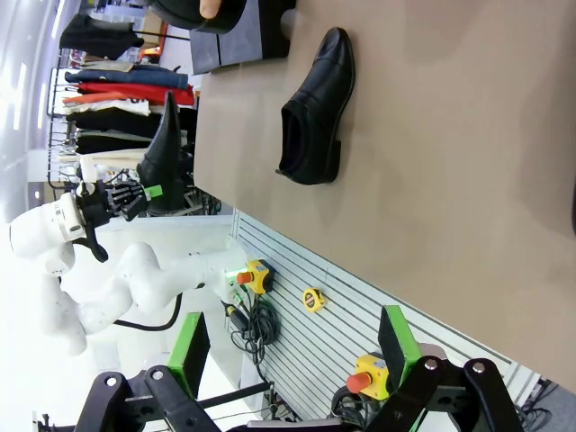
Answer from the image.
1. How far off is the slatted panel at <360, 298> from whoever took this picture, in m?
0.700 metres
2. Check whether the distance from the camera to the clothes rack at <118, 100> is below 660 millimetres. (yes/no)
no
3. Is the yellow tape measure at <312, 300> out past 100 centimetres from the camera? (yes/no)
no
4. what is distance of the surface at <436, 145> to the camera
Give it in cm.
39.1 centimetres
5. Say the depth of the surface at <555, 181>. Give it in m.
0.264 metres
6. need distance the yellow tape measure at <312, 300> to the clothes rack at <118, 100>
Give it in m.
1.586 metres
